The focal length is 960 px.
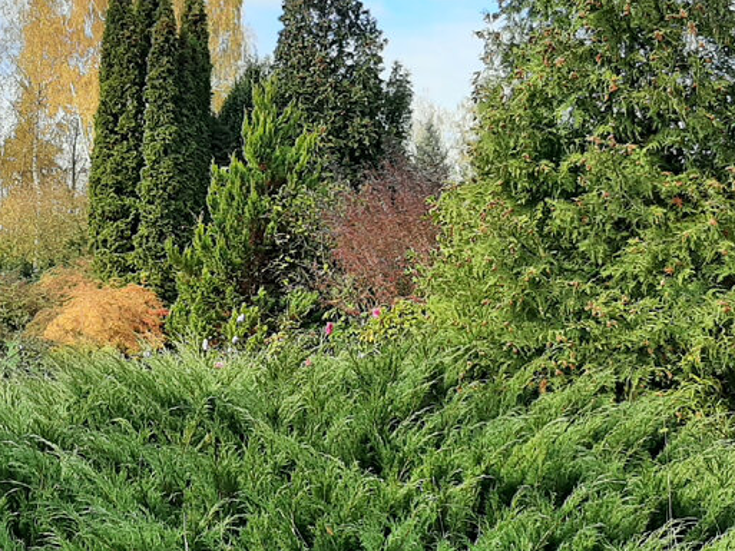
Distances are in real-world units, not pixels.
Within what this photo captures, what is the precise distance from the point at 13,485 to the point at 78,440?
290 mm

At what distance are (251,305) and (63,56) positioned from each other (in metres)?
19.1

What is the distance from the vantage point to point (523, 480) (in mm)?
3421

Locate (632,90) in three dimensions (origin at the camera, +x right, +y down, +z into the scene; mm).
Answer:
(1309, -928, 4889)

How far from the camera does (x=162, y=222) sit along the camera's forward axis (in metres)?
14.2

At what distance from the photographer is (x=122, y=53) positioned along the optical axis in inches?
601

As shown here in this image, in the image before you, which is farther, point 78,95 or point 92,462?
point 78,95

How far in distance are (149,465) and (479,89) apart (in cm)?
280

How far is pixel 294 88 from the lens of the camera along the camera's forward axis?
63.0ft

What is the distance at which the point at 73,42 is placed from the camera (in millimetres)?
24560

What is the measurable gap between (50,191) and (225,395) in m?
21.8

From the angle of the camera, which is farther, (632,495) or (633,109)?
(633,109)

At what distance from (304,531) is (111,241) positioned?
1219 cm

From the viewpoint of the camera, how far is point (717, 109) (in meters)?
4.98

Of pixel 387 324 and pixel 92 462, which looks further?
pixel 387 324

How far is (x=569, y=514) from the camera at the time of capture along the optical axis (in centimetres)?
322

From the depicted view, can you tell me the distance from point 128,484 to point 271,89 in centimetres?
493

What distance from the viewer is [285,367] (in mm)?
4229

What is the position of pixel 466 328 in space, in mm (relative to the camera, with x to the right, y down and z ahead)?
(476, 257, 4829)

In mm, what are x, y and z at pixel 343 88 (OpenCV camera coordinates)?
(-523, -3817, 19334)

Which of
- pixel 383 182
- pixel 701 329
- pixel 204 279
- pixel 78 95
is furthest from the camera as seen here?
pixel 78 95

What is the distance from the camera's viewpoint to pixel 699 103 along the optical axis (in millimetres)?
4895

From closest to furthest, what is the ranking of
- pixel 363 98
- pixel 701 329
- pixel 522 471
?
pixel 522 471
pixel 701 329
pixel 363 98
